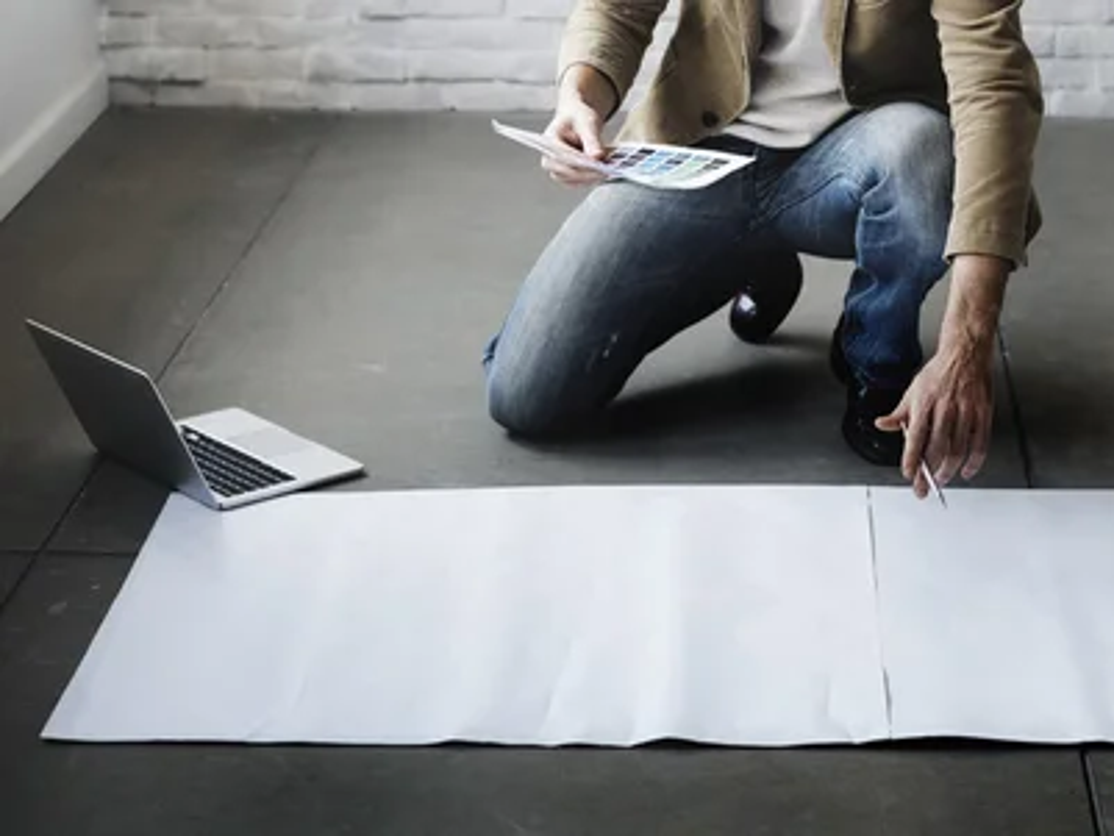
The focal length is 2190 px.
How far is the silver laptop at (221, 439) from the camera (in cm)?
237.5
